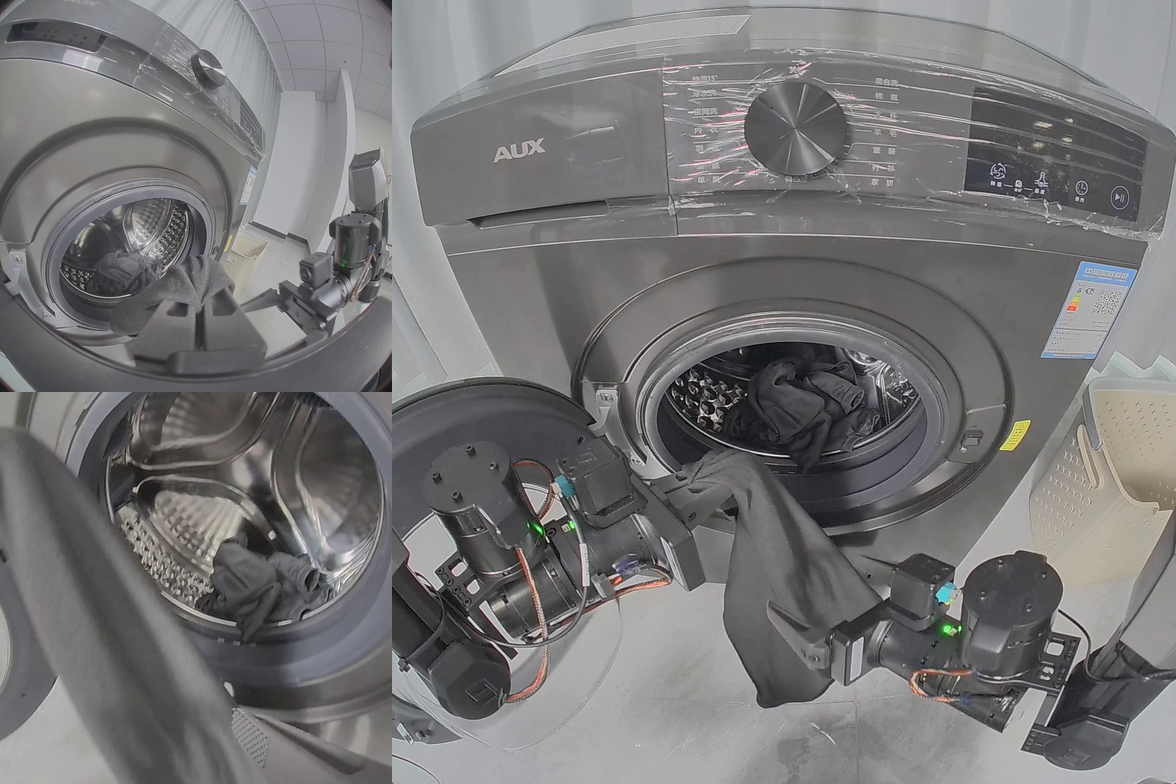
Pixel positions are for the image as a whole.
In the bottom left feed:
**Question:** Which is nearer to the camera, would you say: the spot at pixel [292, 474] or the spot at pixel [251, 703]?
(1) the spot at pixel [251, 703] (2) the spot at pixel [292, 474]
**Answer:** (1) the spot at pixel [251, 703]

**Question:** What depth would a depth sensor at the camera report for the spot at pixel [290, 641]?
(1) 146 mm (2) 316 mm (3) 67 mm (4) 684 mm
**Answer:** (2) 316 mm

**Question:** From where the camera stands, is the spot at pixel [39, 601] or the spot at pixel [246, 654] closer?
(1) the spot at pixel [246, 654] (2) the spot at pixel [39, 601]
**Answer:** (2) the spot at pixel [39, 601]

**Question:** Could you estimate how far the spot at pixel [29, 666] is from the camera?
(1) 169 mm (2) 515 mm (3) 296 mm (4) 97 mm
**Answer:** (3) 296 mm

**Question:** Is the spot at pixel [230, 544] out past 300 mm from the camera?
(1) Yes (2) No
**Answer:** (1) Yes

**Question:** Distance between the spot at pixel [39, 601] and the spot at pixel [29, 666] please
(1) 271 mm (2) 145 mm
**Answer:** (1) 271 mm

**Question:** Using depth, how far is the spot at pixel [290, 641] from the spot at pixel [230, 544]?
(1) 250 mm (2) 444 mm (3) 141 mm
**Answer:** (3) 141 mm

